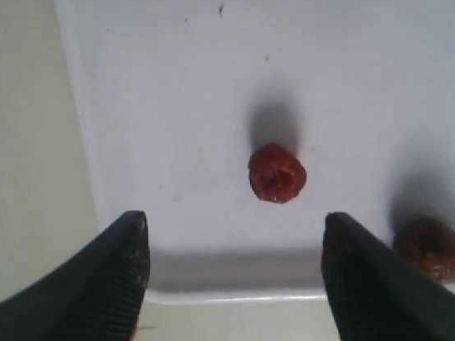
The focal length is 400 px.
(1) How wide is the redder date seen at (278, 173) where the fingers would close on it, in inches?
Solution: 1.0
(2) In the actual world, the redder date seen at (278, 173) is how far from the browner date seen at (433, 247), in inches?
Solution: 2.7
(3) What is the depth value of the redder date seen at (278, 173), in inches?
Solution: 6.6
